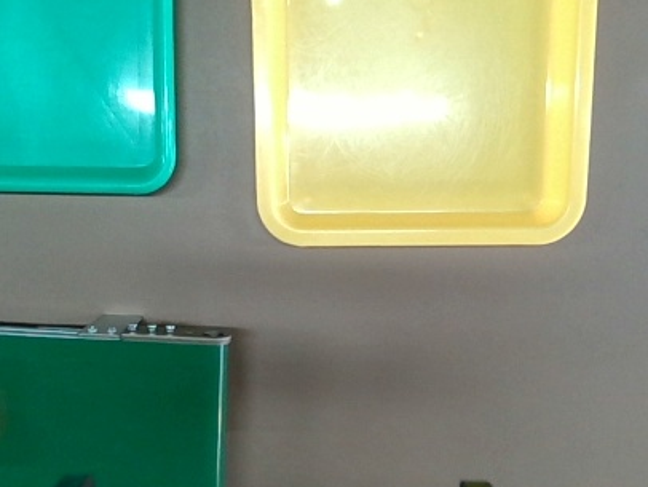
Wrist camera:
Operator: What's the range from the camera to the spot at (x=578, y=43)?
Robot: 49.0 centimetres
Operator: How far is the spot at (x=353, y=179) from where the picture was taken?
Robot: 51.9 centimetres
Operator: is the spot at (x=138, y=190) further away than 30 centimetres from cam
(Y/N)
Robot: Y
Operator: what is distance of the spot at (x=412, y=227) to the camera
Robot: 50.6 centimetres
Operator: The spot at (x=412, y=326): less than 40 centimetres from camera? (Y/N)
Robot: N
